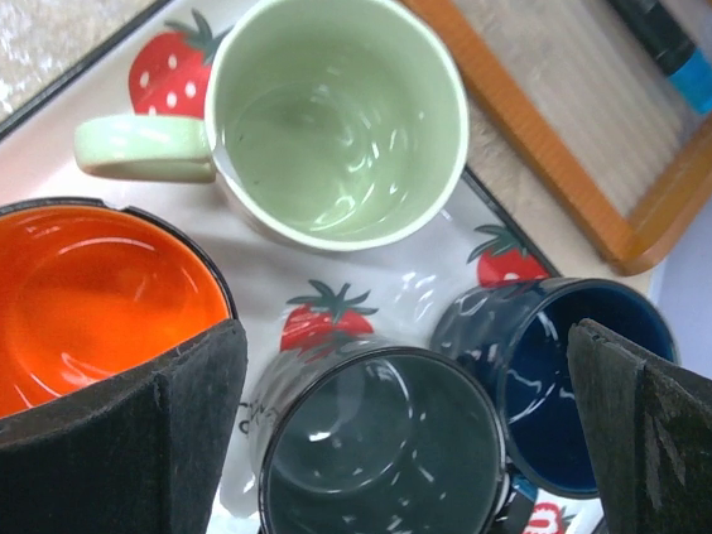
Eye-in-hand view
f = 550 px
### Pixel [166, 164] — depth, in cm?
roughly 18.4 centimetres

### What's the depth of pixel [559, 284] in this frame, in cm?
roughly 21.0 centimetres

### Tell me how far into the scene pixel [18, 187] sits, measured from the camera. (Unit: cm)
roughly 23.4 centimetres

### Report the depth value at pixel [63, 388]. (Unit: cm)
roughly 23.5 centimetres

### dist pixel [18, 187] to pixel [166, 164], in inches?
roughly 3.5 inches

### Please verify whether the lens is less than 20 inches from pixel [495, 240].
yes

